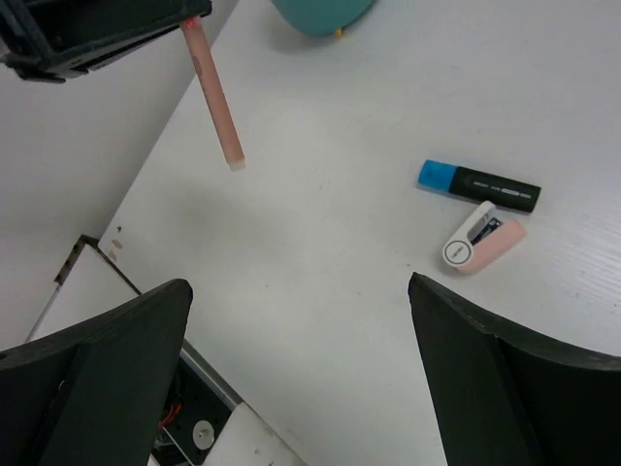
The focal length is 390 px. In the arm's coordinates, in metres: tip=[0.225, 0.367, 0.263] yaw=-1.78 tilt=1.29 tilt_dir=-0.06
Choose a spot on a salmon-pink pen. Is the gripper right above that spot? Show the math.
Salmon-pink pen: at (192, 28)
Spot straight below the gripper: (431, 341)
Offset right in the picture ~ -0.047 m
Offset up in the picture ~ 0.136 m
Picture right, in the arm's axes = (cos(yaw), sin(yaw)) = (cos(-1.78), sin(-1.78)) = (-0.208, -0.978)
Picture up, in the arm's axes = (-sin(yaw), cos(yaw)) = (0.978, -0.208)
Move = offset right * picture right + offset up * picture up = -0.047 * (-0.208, -0.978) + 0.136 * (0.978, -0.208) = (0.143, 0.018) m
Target = tip + move = (0.225, 0.367) + (0.143, 0.018) = (0.368, 0.385) m
Length of the move = sqrt(0.143**2 + 0.018**2) = 0.144 m
Lined up (within 0.02 m)? 0.144 >= 0.02, so no
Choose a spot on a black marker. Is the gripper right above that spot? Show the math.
Black marker: at (475, 184)
Spot straight below the gripper: (431, 341)
Offset right in the picture ~ 0.061 m
Offset up in the picture ~ 0.132 m
Picture right, in the arm's axes = (cos(yaw), sin(yaw)) = (cos(-1.78), sin(-1.78)) = (-0.208, -0.978)
Picture up, in the arm's axes = (-sin(yaw), cos(yaw)) = (0.978, -0.208)
Move = offset right * picture right + offset up * picture up = 0.061 * (-0.208, -0.978) + 0.132 * (0.978, -0.208) = (0.116, -0.087) m
Target = tip + move = (0.225, 0.367) + (0.116, -0.087) = (0.341, 0.280) m
Length of the move = sqrt(0.116**2 + (-0.087)**2) = 0.145 m
Lined up (within 0.02 m)? 0.145 >= 0.02, so no
